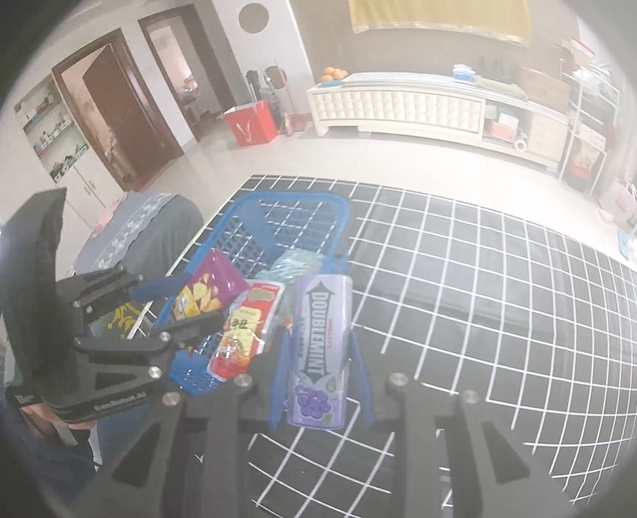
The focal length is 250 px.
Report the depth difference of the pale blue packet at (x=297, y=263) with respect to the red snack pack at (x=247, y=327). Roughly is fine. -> approximately 14 cm
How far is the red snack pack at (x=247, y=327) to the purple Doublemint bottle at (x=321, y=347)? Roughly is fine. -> approximately 8 cm
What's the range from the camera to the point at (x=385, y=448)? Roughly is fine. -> approximately 22 cm
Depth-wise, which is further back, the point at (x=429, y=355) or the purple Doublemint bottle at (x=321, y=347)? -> the point at (x=429, y=355)
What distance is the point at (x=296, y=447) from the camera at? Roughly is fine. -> approximately 24 cm
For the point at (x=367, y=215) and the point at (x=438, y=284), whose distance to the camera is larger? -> the point at (x=367, y=215)
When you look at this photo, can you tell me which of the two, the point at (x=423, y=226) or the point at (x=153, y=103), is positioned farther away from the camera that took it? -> the point at (x=153, y=103)
